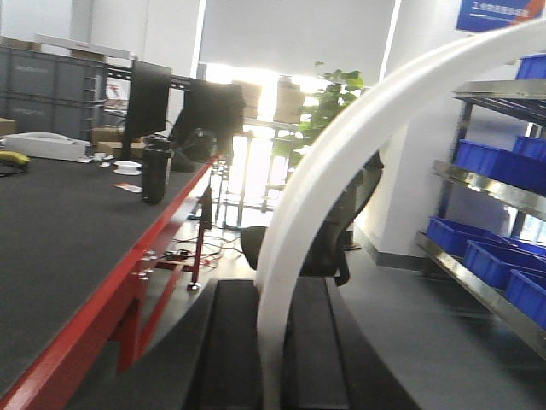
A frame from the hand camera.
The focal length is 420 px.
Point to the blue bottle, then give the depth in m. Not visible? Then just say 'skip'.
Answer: skip
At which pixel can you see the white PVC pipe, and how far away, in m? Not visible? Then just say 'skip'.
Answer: [358, 129], 0.1 metres
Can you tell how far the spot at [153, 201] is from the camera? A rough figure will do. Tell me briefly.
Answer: 1.3 metres, roughly.
